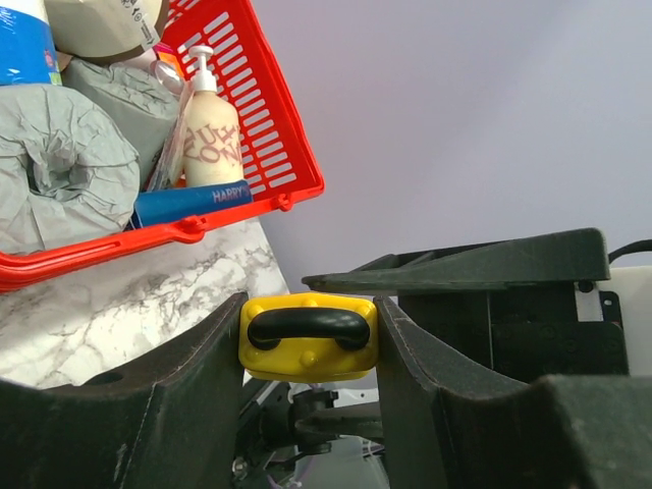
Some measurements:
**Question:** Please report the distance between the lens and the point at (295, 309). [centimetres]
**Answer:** ~11.9cm

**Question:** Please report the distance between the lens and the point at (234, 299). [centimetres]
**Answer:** ~13.5cm

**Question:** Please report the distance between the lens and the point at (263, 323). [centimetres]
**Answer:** ~11.7cm

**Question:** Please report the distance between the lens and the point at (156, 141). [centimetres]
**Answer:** ~40.6cm

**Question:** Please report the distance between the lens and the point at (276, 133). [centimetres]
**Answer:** ~56.7cm

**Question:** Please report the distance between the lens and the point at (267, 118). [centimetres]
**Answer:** ~56.2cm

